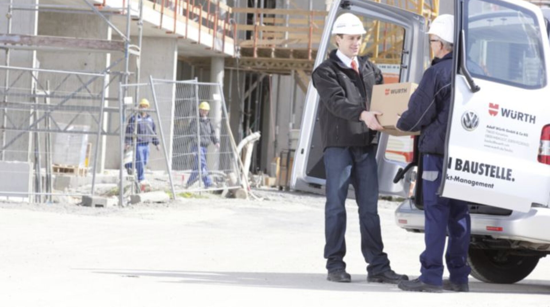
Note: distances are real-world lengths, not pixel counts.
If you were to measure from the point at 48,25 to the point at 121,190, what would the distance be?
9.07m

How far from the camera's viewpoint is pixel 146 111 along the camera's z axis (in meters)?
17.5

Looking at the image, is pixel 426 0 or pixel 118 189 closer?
pixel 118 189

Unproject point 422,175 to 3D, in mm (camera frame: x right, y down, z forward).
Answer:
(938, 137, 7766)

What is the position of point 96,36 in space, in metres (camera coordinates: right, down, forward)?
(-3.58, -2.34, 24.53)

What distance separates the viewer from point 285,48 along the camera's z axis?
3034 cm

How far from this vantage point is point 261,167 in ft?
118

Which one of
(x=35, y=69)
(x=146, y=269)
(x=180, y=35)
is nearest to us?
(x=146, y=269)

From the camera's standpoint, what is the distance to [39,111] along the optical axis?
2044cm

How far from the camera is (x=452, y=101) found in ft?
24.3

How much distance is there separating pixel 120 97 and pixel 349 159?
8.30 meters

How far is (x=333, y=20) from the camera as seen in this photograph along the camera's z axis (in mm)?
8898

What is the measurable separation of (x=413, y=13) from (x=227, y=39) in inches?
861

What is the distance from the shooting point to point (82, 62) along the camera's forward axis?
2455 cm

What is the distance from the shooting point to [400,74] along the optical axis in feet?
29.9

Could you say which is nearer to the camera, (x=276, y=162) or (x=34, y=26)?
(x=34, y=26)

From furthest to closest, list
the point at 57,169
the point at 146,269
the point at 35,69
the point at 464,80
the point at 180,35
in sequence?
the point at 180,35 → the point at 57,169 → the point at 35,69 → the point at 146,269 → the point at 464,80

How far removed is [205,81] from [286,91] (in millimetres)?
3243

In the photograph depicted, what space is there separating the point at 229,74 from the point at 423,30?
2664 cm

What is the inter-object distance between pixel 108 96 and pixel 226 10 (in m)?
5.25

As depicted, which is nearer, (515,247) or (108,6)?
(515,247)

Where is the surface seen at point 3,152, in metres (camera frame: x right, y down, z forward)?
(-4.20, -0.02, 18.92)

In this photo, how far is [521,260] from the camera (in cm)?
910
